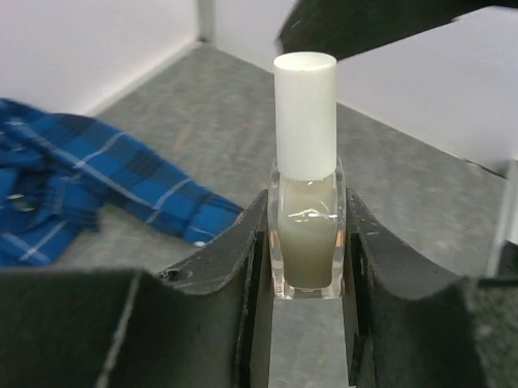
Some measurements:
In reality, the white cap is 1.5 cm wide.
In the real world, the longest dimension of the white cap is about 3.3 cm.
